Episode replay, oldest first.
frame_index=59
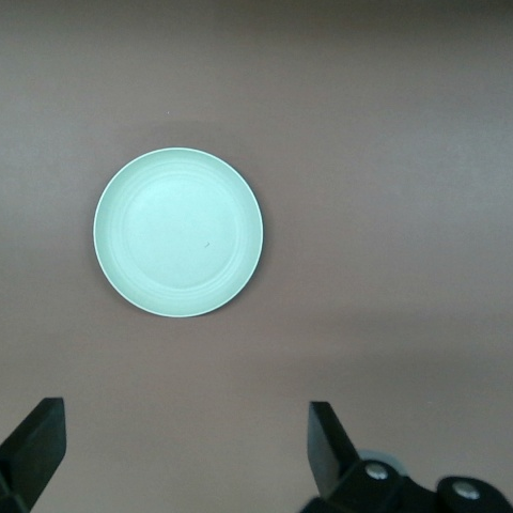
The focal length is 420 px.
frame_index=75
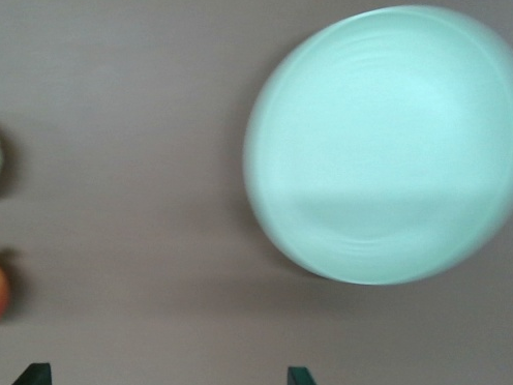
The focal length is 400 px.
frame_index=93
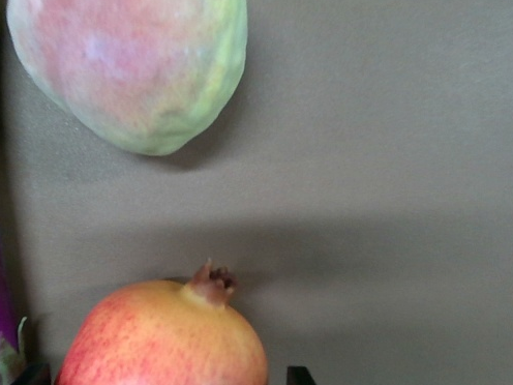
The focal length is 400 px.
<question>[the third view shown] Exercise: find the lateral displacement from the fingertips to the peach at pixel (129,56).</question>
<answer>left: 0.009 m</answer>
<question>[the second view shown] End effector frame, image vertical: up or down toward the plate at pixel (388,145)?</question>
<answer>up</answer>
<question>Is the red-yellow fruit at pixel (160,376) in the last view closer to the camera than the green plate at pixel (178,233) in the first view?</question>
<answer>yep</answer>
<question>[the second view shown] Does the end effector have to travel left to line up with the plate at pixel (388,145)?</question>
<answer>nope</answer>
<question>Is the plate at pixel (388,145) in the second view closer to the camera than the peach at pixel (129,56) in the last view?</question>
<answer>nope</answer>
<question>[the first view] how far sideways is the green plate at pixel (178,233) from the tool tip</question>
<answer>left: 0.038 m</answer>
